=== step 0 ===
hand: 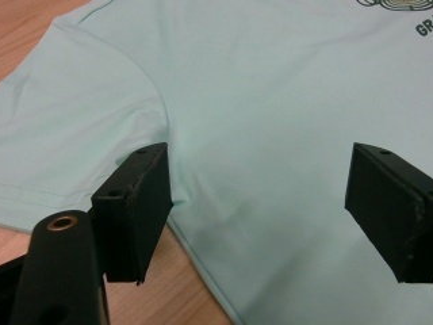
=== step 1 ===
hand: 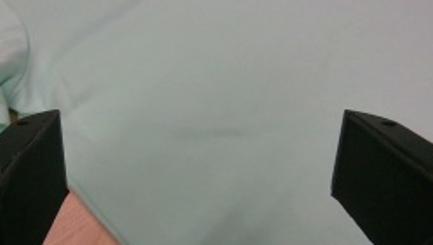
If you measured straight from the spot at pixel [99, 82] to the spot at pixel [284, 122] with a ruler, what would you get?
0.095 m

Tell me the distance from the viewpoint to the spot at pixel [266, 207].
0.163 m

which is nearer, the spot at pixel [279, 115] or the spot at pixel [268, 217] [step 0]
the spot at pixel [268, 217]

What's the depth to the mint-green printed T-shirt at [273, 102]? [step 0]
0.167 m

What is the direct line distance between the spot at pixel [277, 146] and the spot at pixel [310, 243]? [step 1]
0.045 m

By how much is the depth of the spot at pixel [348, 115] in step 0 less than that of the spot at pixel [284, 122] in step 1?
0.025 m

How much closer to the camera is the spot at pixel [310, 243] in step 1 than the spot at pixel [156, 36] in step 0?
0.042 m

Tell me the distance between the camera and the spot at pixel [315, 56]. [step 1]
0.209 m

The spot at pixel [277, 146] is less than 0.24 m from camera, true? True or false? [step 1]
true

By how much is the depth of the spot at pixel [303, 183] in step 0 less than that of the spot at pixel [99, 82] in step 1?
0.052 m

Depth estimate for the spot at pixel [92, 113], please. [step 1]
0.182 m

